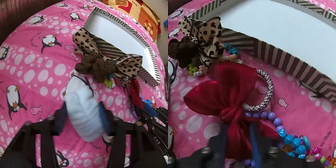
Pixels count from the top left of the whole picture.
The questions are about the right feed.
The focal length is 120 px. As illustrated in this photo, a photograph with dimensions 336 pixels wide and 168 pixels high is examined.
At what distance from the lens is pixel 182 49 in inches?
5.46

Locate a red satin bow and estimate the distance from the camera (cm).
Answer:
(223, 98), 11.7 cm

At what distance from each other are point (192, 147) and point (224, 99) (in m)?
0.07

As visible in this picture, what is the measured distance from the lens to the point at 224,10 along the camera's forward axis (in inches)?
9.85

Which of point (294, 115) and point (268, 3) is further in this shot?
point (268, 3)

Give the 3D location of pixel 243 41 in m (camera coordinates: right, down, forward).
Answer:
(-0.011, -0.059, 0.164)

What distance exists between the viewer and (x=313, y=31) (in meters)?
0.22

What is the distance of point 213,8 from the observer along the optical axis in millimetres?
226

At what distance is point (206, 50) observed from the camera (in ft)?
0.48

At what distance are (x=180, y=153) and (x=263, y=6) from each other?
340mm

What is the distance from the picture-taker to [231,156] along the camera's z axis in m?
0.10

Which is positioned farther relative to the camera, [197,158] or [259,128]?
[259,128]

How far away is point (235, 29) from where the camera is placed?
21.2cm

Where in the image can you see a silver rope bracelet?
[269,92]

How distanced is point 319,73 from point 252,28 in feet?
0.49

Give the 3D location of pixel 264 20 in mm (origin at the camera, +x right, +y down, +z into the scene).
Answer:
(30, -132, 230)

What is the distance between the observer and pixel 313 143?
0.12 m

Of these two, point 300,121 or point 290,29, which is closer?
point 300,121

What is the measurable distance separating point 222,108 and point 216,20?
93 millimetres
